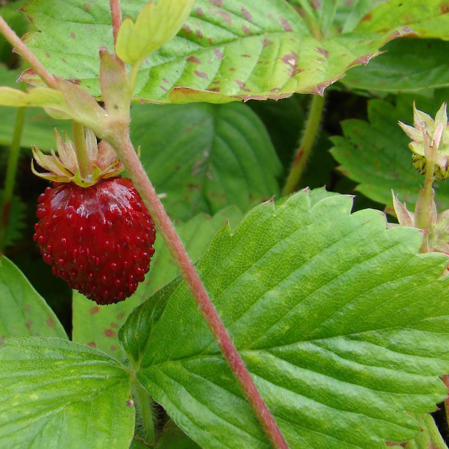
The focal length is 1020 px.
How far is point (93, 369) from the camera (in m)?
0.109
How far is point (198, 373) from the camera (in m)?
0.106
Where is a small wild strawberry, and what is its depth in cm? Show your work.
Position in the image: (93, 224)
Edge pixels: (57, 133), (118, 301)
Size in the image = sqrt((118 - 57)^2 + (301 - 133)^2) = 179 px
True size ≈ 1.9 cm
Depth = focal length * true size / size in the image = 1020 * 1.9 / 179 = 10.8 cm
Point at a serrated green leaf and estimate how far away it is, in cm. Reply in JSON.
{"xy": [26, 400], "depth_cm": 10.3}
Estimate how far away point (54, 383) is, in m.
0.106
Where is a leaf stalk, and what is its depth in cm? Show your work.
Position in the image: (305, 145)
Edge pixels: (286, 195), (320, 96)
Size in the image = sqrt((320 - 286)^2 + (195 - 96)^2) = 105 px
True size ≈ 1.6 cm
Depth = focal length * true size / size in the image = 1020 * 1.6 / 105 = 15.5 cm
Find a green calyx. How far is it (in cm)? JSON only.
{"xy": [70, 162], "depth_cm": 10.9}
